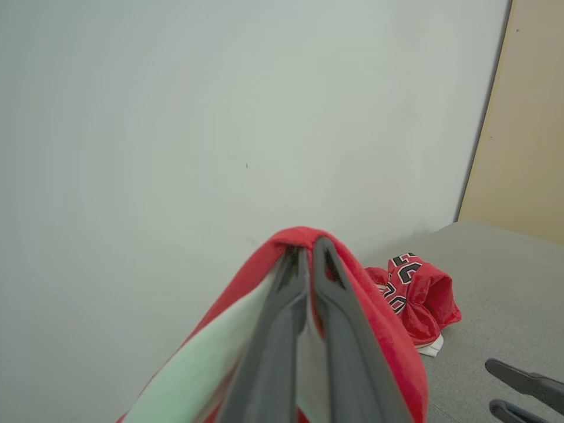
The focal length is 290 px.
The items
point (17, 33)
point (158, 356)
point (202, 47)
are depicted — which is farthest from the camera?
point (158, 356)

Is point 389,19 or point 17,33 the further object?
point 389,19

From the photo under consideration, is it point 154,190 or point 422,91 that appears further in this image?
point 422,91

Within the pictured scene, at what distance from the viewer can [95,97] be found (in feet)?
1.298

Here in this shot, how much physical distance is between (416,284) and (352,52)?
55.6 centimetres

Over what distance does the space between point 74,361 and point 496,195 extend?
1638mm

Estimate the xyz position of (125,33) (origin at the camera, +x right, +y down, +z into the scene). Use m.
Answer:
(-0.210, -0.239, 0.400)

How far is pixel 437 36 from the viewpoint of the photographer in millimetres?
903

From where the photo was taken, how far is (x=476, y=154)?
1345mm

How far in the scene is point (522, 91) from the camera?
1.173m

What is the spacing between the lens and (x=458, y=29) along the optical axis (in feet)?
3.254

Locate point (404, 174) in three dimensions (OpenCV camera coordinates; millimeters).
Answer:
(443, -135, 1012)

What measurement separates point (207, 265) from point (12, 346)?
298mm

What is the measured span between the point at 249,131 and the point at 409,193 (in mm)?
767

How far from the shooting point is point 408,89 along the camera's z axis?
2.884ft

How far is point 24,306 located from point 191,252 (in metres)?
0.241

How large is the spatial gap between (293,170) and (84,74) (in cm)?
40.6

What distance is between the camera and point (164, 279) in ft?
1.705

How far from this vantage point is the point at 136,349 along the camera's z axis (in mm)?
513

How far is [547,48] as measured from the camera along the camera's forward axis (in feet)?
3.576

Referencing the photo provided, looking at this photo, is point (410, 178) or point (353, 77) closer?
point (353, 77)

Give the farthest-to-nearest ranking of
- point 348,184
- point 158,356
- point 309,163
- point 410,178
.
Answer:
point 410,178 > point 348,184 > point 309,163 > point 158,356

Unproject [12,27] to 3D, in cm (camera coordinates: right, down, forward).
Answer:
(-30.1, -20.6, 32.7)
